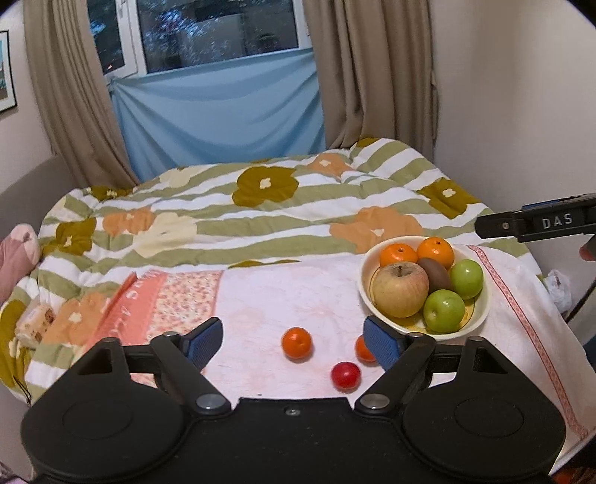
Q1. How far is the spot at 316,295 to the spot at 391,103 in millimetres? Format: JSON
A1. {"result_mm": 1212}

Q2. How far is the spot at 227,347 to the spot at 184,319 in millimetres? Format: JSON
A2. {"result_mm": 91}

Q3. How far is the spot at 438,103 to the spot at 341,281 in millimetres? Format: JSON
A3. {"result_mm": 1341}

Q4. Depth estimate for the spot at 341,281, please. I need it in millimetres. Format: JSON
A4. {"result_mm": 416}

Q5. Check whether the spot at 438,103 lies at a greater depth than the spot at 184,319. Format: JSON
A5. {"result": true}

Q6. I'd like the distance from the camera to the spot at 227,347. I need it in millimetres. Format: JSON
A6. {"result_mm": 344}

